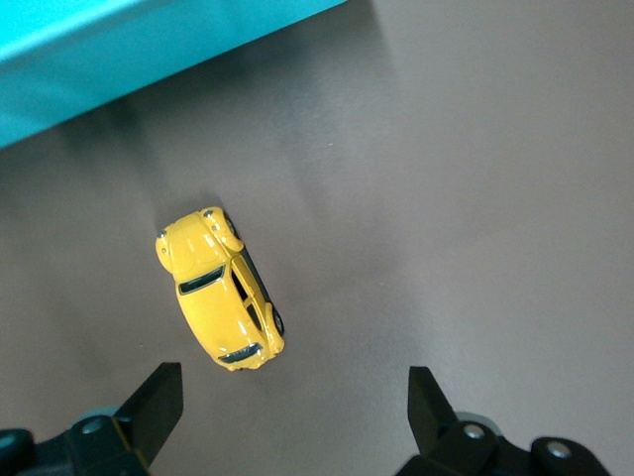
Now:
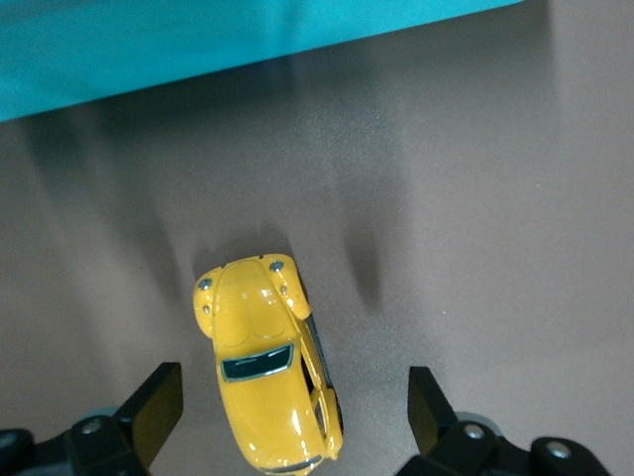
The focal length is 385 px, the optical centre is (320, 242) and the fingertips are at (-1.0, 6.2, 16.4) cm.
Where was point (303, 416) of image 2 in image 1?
[238, 313]
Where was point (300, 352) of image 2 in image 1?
[231, 269]
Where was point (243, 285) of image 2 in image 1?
[186, 229]
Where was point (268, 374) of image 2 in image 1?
[208, 285]
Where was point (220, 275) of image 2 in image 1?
[172, 226]
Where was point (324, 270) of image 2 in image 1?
[250, 215]
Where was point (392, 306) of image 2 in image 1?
[304, 236]
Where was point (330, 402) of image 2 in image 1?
[266, 310]
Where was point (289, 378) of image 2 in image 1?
[223, 286]
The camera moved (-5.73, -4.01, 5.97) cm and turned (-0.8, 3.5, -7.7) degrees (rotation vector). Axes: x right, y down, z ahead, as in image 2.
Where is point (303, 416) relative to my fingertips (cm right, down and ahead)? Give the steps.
Match in image 1: (238, 313)
Lens distortion: small
Without the rotation = (238, 313) rotated by (0.8, -3.5, 7.7) degrees = (205, 295)
Parallax in y = 295 − 416 = -121 px
Pixels from centre = 295 − 242 = 53 px
Depth = (focal length × move down − pixels from centre × move ahead) / parallax = (385 × (-4.01) − 53 × 5.97) / (-121) = (-1543.85 − 316.41) / (-121) = -1860.26 / (-121) = 15.4 cm
Right of the camera = (x − centre x) × depth / focal length = (303 − 320) × 15.4 / 385 = -0.7 cm
Down from the camera = (y − centre y) × depth / focal length = (416 − 242) × 15.4 / 385 = 7.0 cm
From the fingertips = (right, down, depth) − fingertips = (-0.7, 7.0, 15.4) − (-1.0, 6.2, 16.4) = (0.3, 0.8, -1.0) cm
Would the fingertips close on that exact spot? yes
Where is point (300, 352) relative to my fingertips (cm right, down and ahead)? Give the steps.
Match in image 1: (231, 269)
Lens distortion: small
Without the rotation = (231, 269) rotated by (0.8, -3.5, 7.7) degrees = (203, 250)
Parallax in y = 250 − 352 = -102 px
Pixels from centre = 250 − 242 = 8 px
Depth = (focal length × move down − pixels from centre × move ahead) / parallax = (385 × (-4.01) − 8 × 5.97) / (-102) = (-1543.85 − 47.76) / (-102) = -1591.61 / (-102) = 15.6 cm
Right of the camera = (x − centre x) × depth / focal length = (300 − 320) × 15.6 / 385 = -0.8 cm
Down from the camera = (y − centre y) × depth / focal length = (352 − 242) × 15.6 / 385 = 4.5 cm
From the fingertips = (right, down, depth) − fingertips = (-0.8, 4.5, 15.6) − (-1.0, 6.2, 16.4) = (0.2, -1.7, -0.8) cm
Would the fingertips close on that exact spot? no
